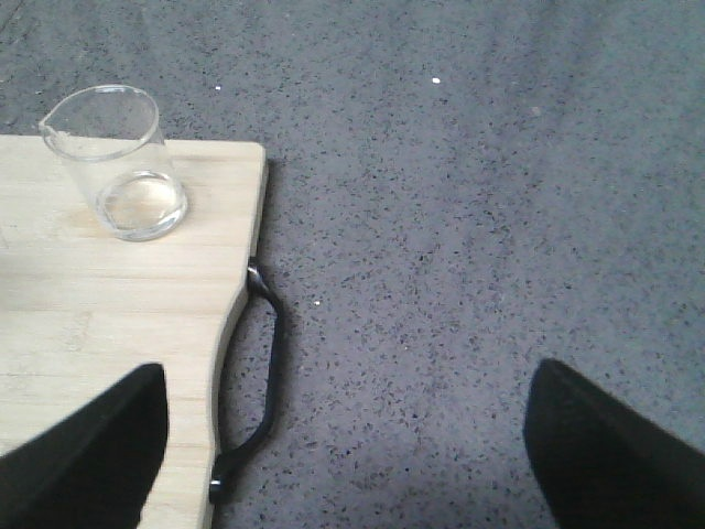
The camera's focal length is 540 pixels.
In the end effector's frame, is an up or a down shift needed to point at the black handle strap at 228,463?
down
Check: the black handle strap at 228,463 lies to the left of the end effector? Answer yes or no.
yes
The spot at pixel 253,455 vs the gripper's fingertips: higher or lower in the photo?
lower
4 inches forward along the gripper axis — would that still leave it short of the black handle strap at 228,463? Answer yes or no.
no
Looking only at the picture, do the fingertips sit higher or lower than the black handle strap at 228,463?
higher
